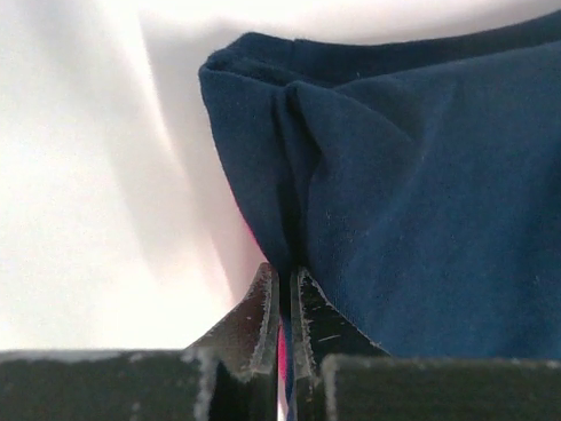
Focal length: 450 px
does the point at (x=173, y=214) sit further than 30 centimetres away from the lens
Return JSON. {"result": false}
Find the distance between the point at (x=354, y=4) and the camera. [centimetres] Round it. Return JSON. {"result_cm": 18}
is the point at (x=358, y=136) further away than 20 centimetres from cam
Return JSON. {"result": false}
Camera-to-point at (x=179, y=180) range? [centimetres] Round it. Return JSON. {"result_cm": 18}
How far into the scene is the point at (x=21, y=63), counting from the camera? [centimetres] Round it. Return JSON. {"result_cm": 16}
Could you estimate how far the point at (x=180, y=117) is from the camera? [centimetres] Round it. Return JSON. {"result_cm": 18}
